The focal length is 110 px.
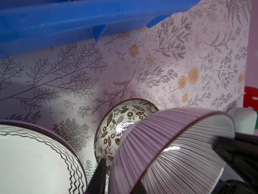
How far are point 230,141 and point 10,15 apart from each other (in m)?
0.172

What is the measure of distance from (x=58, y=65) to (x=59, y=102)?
5.1cm

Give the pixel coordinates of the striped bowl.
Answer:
(166,151)

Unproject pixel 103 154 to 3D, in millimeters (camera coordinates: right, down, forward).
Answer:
(-35, 71, 138)

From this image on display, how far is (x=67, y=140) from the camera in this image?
169 mm

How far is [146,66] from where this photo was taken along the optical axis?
22.4cm

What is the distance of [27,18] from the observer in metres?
0.061

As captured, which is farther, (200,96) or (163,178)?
(200,96)

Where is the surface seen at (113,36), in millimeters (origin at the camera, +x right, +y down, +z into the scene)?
(-27, -95, 186)

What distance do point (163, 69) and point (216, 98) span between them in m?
0.219

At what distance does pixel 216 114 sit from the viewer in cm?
7.3

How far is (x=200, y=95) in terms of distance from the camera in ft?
1.032

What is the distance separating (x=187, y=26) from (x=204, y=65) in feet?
0.344

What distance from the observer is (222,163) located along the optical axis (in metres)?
0.119

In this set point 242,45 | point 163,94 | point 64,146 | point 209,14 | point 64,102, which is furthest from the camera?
point 242,45

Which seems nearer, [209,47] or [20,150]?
[20,150]

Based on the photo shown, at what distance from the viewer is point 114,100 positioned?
201mm

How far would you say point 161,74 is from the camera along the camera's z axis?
0.803ft
